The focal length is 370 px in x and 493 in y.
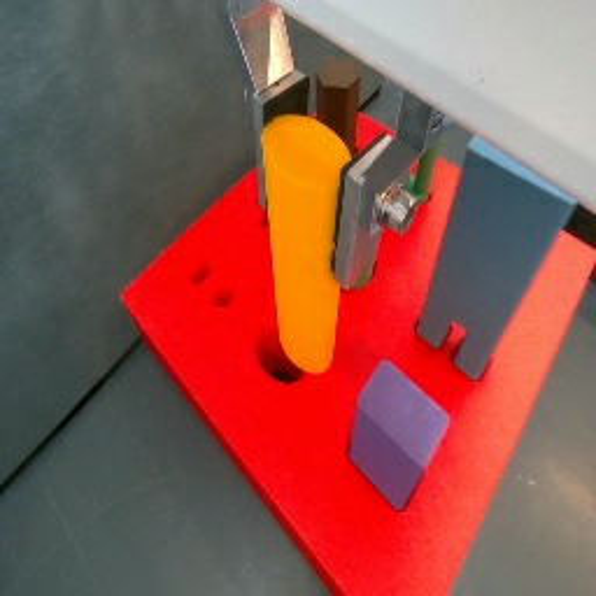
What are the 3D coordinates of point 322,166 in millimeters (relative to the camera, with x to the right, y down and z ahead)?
(10, -33, 119)

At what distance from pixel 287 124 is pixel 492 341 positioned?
129 mm

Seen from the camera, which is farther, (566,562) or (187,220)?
(187,220)

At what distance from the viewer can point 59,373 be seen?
257 millimetres

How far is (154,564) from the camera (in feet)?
0.716

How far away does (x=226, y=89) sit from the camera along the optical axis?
1.062 feet

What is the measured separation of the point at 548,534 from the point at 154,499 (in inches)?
9.47

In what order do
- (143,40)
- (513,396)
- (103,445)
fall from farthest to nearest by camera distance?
1. (143,40)
2. (103,445)
3. (513,396)

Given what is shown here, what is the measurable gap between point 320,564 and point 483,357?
11.5 centimetres

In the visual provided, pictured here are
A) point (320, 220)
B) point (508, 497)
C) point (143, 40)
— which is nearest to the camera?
point (320, 220)

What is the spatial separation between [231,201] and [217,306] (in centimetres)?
6.8

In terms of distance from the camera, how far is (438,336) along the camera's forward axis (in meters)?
0.206

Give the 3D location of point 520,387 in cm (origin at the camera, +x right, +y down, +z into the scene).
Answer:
(12.7, 3.6, 20.1)

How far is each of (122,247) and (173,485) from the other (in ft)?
0.455

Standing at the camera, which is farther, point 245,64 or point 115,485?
point 115,485

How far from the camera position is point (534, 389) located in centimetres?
20.0

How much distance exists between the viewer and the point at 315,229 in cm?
12.7

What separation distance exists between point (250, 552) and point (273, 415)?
0.069 m

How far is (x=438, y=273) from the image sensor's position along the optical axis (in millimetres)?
183

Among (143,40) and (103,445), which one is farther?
(143,40)

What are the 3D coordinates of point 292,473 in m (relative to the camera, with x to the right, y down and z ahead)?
(0.001, 0.067, 0.189)

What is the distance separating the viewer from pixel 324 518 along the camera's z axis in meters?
0.178

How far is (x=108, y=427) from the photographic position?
0.854 ft
